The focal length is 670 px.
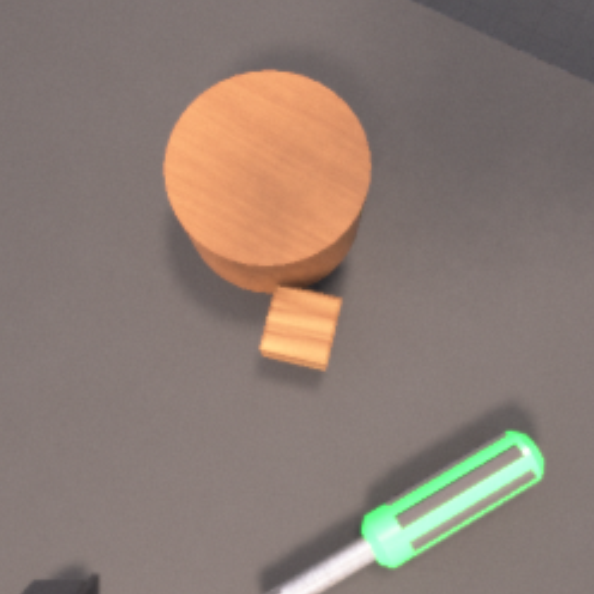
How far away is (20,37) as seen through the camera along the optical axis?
0.789ft

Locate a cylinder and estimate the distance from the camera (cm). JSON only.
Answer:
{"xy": [269, 178], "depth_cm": 19.0}

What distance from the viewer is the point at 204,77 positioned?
0.24 m

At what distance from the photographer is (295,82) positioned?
195 mm

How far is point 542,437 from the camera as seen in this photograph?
0.21 metres

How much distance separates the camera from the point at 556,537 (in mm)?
203

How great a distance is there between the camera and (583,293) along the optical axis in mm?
218

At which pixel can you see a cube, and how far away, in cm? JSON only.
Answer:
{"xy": [300, 326], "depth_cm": 19.7}

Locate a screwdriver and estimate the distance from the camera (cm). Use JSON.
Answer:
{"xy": [417, 518], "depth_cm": 18.9}
